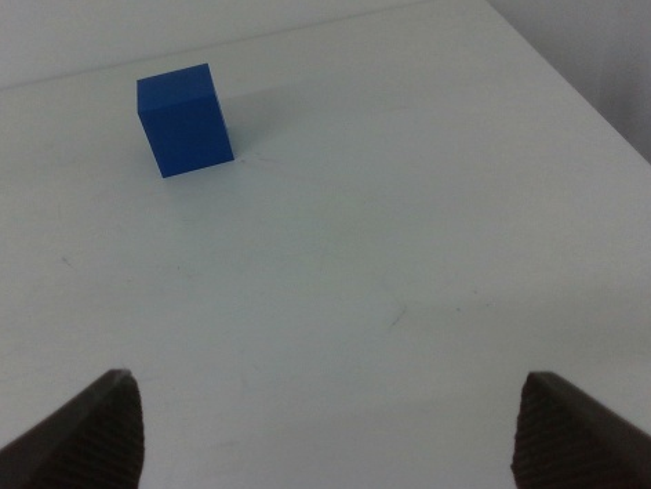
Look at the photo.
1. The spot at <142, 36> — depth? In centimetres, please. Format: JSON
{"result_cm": 58.5}
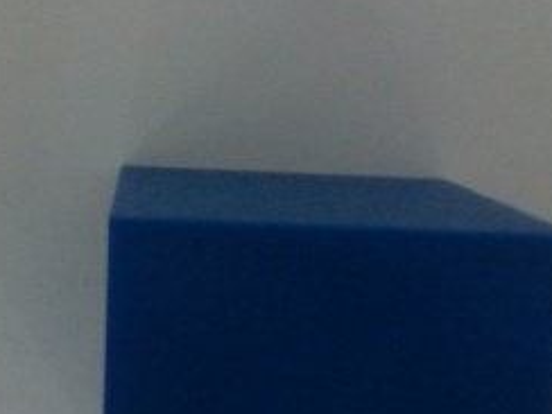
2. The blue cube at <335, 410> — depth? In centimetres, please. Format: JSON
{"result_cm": 11.4}
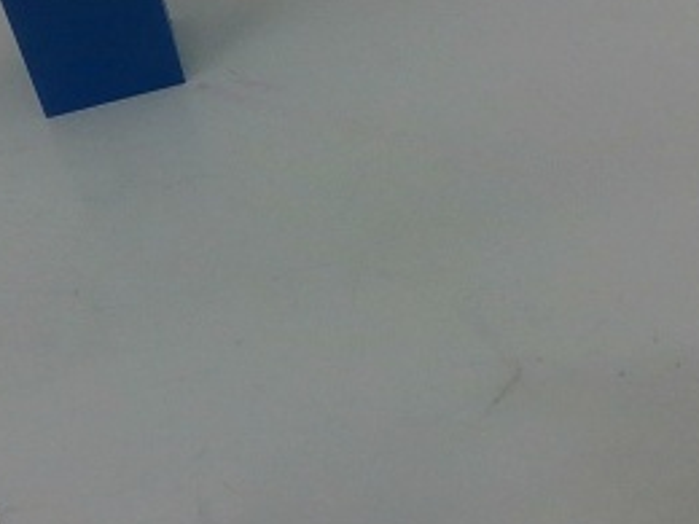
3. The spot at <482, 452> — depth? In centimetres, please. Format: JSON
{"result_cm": 28.3}
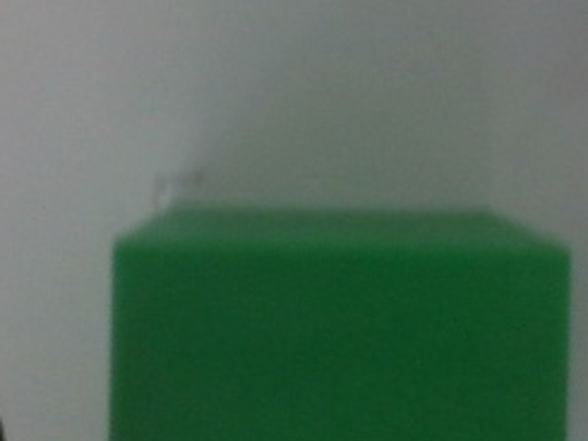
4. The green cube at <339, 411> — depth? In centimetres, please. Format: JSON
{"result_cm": 12.6}
